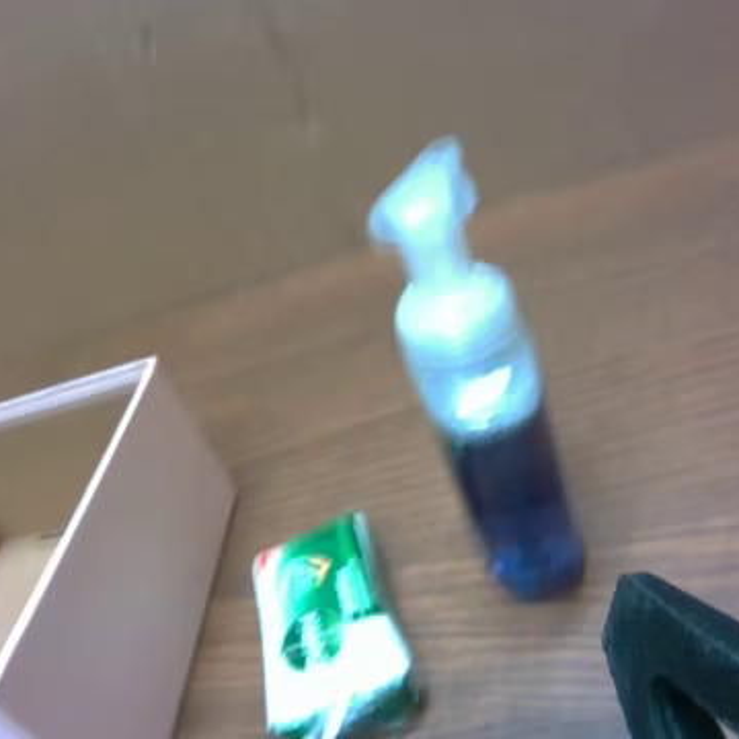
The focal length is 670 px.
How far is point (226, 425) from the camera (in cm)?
46.7
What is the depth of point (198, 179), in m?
0.600
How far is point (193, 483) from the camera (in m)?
0.353
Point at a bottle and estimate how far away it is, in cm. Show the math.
Location: (462, 331)
Edges: (419, 396), (534, 353)
Size in the image = √((534 − 419)² + (396 − 353)²) = 123 px
Physical size ≈ 4.1 cm
Distance from the camera = focal length × physical size ÷ size in the image = 670 × 4.1 ÷ 123 = 22.3 cm
